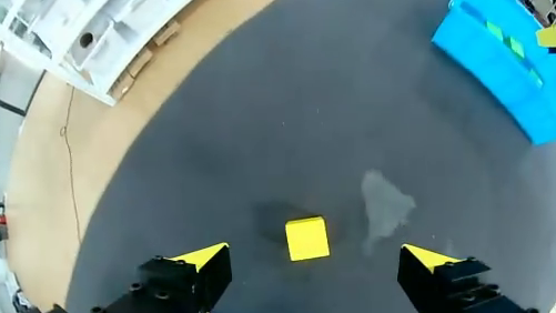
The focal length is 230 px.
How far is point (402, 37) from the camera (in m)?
0.244
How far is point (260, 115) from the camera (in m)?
0.222
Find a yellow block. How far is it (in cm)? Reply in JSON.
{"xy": [306, 234], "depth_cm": 17.7}
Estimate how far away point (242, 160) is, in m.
0.215
